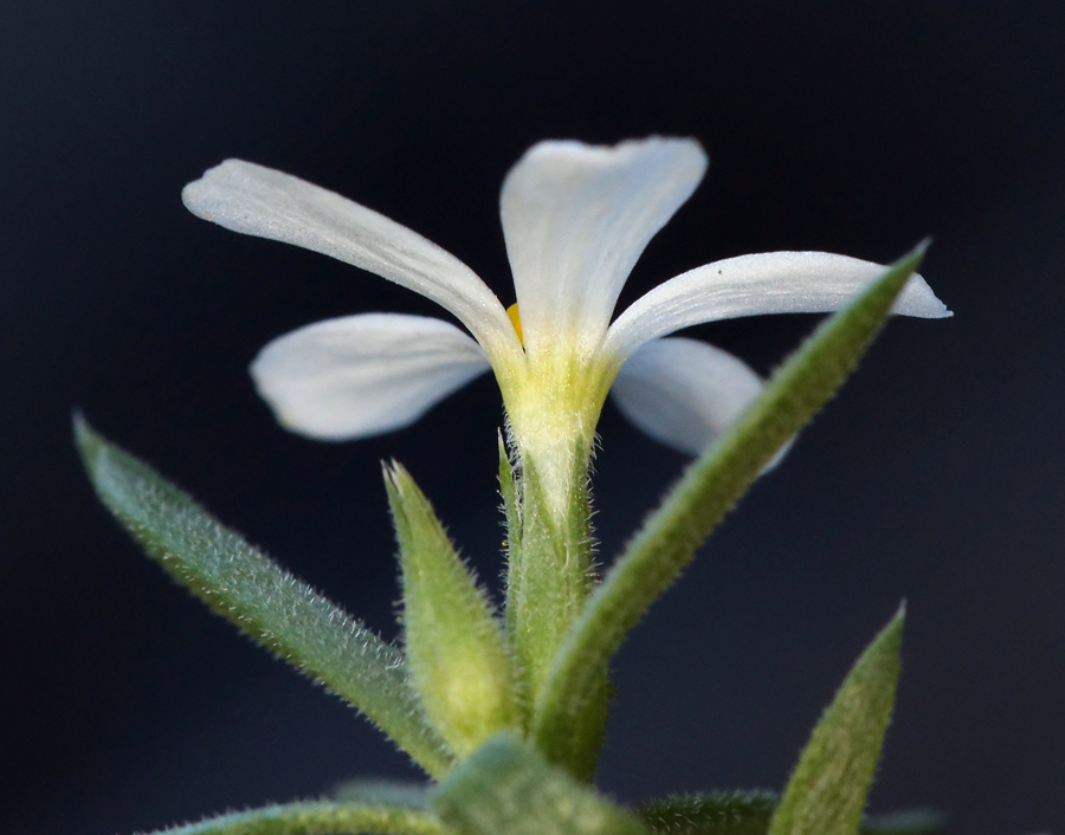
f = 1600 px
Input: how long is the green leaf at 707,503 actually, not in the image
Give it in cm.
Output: Looks like 1.2 centimetres.
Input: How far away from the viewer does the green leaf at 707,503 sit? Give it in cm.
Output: That's 3.0 centimetres.
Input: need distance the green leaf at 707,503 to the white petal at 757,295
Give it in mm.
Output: Roughly 9 millimetres.
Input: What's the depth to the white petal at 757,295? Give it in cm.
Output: Maybe 3.8 centimetres.
